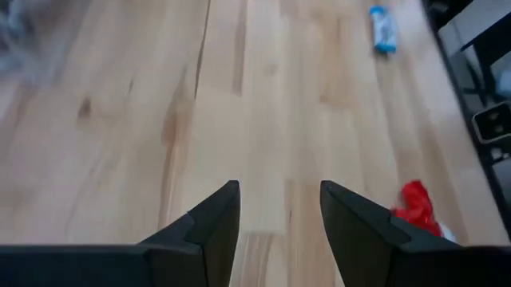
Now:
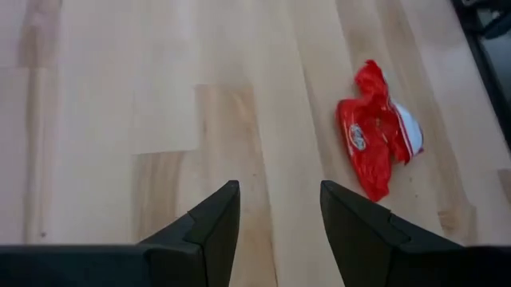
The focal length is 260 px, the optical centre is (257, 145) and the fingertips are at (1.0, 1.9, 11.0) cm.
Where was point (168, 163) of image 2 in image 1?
[261, 245]
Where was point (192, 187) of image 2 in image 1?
[279, 270]
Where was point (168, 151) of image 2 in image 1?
[262, 233]
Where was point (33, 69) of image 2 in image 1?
[171, 147]
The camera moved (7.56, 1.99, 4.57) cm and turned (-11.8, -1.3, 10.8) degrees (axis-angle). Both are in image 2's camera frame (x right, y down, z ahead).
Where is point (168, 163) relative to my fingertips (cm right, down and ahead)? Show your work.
In image 1: (261, 245)
Lens distortion: small
With the camera's turn undone = (261, 245) rotated by (11.8, 1.3, -10.8) degrees = (279, 185)
Shift in x = 279 - 168 = 111 px
Pixels from centre = 279 - 257 = 22 px
Depth = (focal length * move right - pixels from centre * move ahead) / shift = (260 * 7.56 - 22 * 4.57) / 111 = (1965.6 - 100.54) / 111 = 1865.06 / 111 = 16.8 cm
Right of the camera = (x - centre x) * depth / focal length = (168 - 257) * 16.8 / 260 = -5.8 cm
Down from the camera = (y - centre y) * depth / focal length = (163 - 145) * 16.8 / 260 = 1.2 cm
Offset = (right, down, depth) - fingertips = (-5.8, 1.2, 16.8) - (1.0, 1.9, 11.0) = (-6.8, -0.7, 5.8) cm
If I closed now, would that point be between the fingertips? no
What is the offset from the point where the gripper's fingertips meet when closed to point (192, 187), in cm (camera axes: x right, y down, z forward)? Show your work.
In image 1: (279, 270)
Lens distortion: small
With the camera's turn undone = (279, 270) rotated by (11.8, 1.3, -10.8) degrees = (300, 204)
Shift in x = 300 - 192 = 108 px
Pixels from centre = 300 - 257 = 43 px
Depth = (focal length * move right - pixels from centre * move ahead) / shift = (260 * 7.56 - 43 * 4.57) / 108 = (1965.6 - 196.51) / 108 = 1769.09 / 108 = 16.4 cm
Right of the camera = (x - centre x) * depth / focal length = (192 - 257) * 16.4 / 260 = -4.1 cm
Down from the camera = (y - centre y) * depth / focal length = (187 - 145) * 16.4 / 260 = 2.6 cm
Offset = (right, down, depth) - fingertips = (-4.1, 2.6, 16.4) - (1.0, 1.9, 11.0) = (-5.1, 0.7, 5.4) cm
If I closed now, would that point be between the fingertips? no
